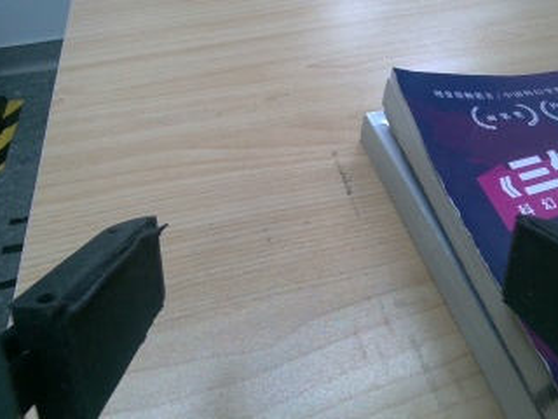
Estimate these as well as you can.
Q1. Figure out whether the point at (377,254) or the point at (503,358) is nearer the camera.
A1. point at (503,358)

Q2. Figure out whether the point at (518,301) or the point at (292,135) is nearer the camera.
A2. point at (518,301)

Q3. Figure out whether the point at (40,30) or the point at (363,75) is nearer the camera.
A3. point at (363,75)

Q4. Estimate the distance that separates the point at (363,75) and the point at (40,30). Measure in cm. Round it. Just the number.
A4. 144

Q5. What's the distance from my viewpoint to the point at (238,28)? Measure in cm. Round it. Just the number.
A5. 28

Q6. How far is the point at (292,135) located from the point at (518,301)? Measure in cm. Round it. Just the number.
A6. 14

